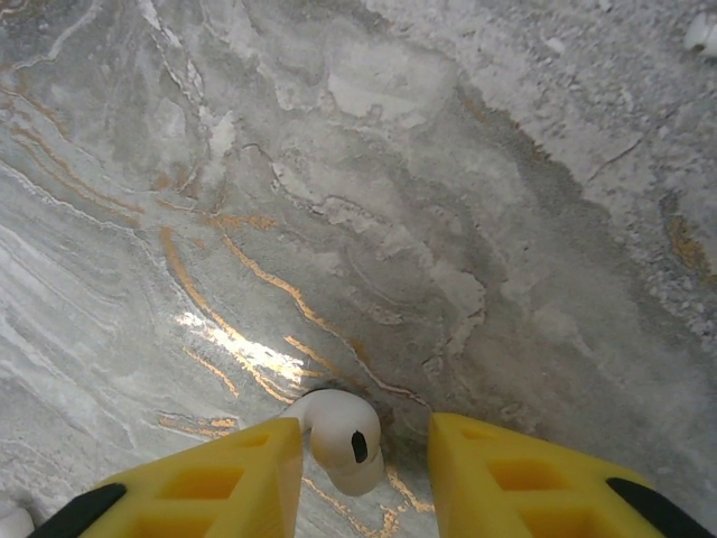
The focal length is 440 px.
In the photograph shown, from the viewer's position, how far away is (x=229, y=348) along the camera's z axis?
104mm

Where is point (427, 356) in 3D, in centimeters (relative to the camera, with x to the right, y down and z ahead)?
(1.4, 1.8, 9.2)

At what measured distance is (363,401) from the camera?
9.1cm

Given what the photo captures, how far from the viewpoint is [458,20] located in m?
0.079

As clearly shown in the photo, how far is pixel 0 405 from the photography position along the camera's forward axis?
0.129m

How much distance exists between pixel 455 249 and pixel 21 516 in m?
0.149

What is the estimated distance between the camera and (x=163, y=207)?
0.102 meters

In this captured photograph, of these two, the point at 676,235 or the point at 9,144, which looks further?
the point at 9,144

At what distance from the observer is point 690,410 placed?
0.262 ft

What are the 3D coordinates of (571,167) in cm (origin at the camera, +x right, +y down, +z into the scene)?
(3.8, -1.8, 7.8)

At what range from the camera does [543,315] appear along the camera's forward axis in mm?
84

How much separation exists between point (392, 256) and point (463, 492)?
4.5 centimetres

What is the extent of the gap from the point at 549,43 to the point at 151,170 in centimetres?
8.7

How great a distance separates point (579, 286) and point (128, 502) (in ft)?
0.268

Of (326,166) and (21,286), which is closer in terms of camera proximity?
(326,166)

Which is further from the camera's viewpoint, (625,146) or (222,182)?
(222,182)

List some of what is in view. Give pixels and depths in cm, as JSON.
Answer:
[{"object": "white earbud", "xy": [342, 441], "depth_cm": 8.4}]

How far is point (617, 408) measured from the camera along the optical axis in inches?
3.28
